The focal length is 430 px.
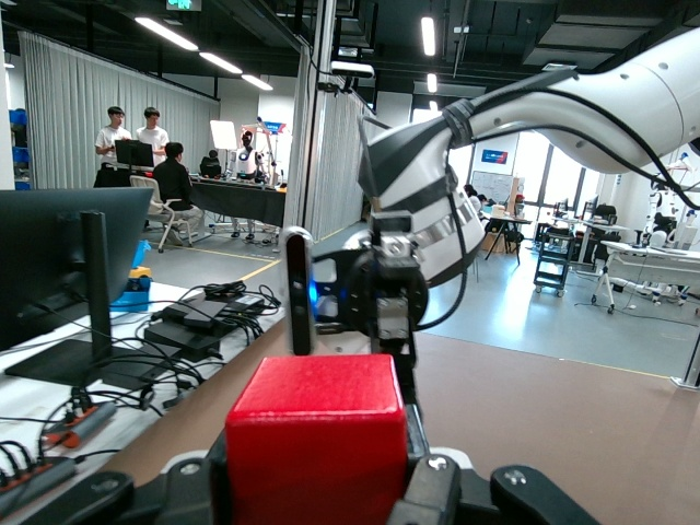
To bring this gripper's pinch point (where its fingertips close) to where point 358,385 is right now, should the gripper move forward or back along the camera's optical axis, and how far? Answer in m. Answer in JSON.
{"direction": "back", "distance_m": 0.033}

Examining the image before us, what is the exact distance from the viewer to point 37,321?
85.0cm

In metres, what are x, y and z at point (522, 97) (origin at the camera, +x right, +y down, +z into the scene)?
(0.177, -0.178, 0.441)

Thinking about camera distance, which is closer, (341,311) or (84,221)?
(341,311)

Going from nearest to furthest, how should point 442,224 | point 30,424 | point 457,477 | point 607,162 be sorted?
point 457,477, point 442,224, point 607,162, point 30,424

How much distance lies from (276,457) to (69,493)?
1.99 inches

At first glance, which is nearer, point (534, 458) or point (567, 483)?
point (567, 483)

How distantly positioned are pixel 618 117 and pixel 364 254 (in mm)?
306

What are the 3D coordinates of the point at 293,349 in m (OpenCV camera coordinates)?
(-0.053, 0.072, 0.373)

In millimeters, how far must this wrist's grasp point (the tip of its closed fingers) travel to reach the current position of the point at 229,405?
745

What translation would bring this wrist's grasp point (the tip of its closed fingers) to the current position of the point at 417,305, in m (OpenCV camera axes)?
(0.069, -0.027, 0.229)

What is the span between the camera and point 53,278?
849mm

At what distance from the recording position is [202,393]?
2.840ft

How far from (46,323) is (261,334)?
50.3cm

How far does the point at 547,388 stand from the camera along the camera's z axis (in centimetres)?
108.4

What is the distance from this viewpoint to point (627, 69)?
45.8cm

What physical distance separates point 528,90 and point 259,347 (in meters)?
0.90

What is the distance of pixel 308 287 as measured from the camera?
0.37m

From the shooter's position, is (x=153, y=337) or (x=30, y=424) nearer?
(x=30, y=424)

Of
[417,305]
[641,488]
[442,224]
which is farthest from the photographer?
[641,488]

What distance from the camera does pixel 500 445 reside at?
2.676ft

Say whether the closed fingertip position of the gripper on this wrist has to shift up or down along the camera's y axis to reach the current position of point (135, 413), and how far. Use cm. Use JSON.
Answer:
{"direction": "down", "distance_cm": 20.5}

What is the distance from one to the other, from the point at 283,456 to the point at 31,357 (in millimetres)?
1050

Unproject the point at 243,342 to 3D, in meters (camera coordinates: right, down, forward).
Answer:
(-0.290, 0.198, 1.112)

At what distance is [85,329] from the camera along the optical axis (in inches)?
42.17

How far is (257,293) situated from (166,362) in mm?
490

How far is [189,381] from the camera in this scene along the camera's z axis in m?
0.90
